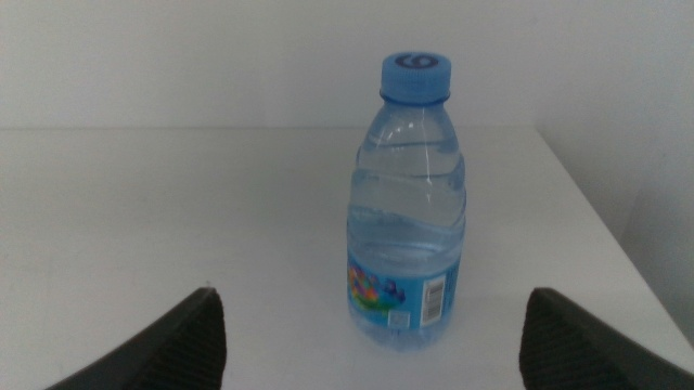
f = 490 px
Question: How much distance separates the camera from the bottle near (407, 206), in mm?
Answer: 249

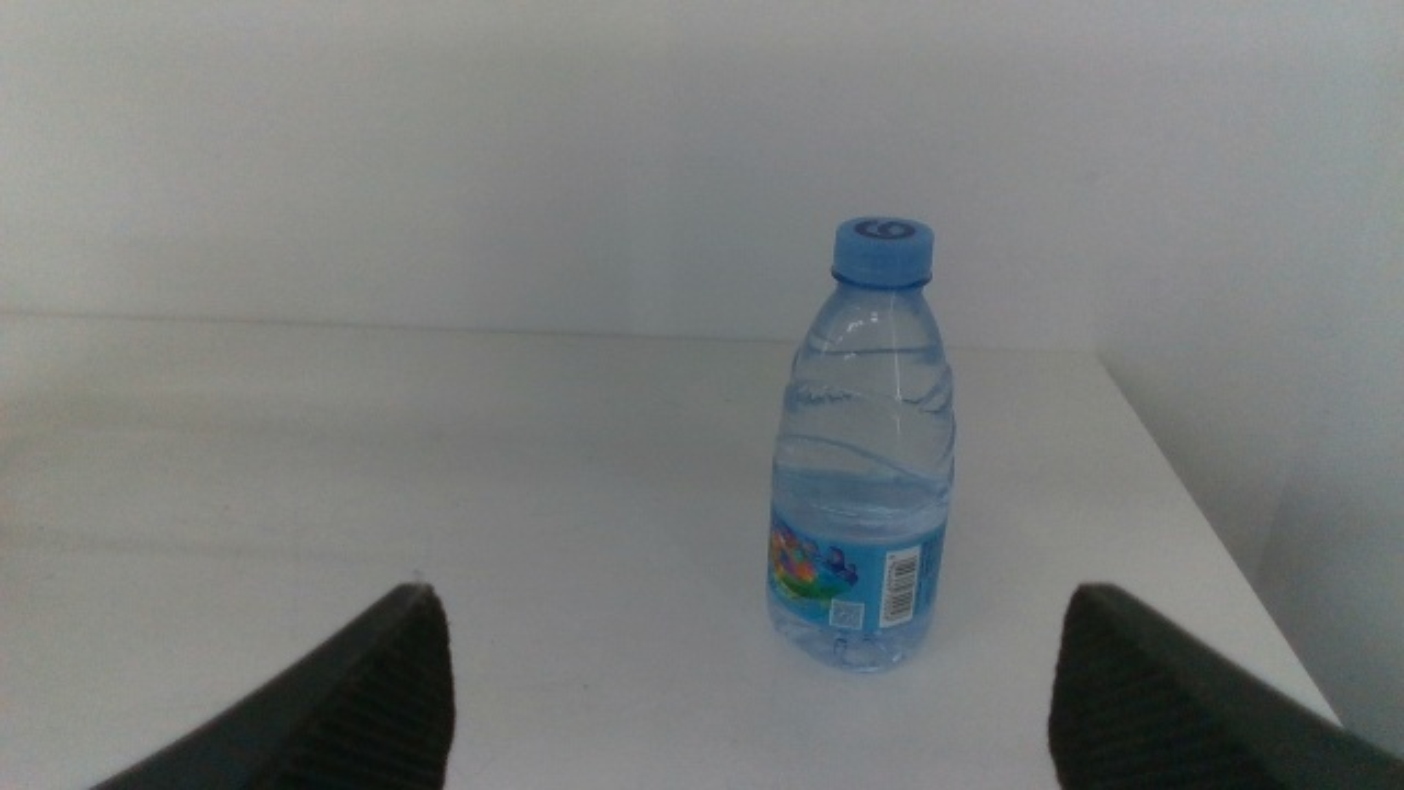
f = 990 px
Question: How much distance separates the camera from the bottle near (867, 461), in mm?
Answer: 342

